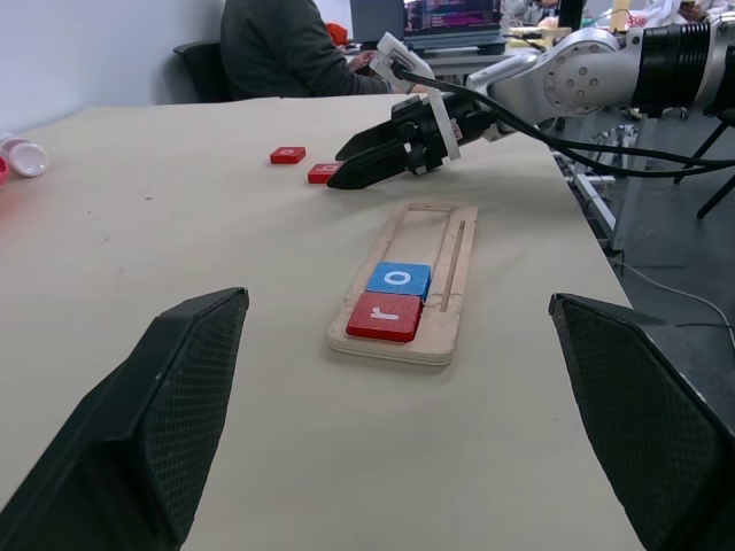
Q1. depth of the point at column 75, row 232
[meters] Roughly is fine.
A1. 0.35

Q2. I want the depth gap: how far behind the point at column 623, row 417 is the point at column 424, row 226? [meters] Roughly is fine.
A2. 0.23

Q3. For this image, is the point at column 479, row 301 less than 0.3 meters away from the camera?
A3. Yes.

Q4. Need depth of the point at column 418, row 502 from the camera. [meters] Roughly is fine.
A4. 0.15

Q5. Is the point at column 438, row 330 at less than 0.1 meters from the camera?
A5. No.

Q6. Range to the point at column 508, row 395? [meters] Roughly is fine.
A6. 0.19

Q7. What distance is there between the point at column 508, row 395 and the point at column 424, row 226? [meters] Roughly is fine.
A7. 0.14

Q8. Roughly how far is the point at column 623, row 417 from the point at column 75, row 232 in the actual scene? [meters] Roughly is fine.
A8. 0.40

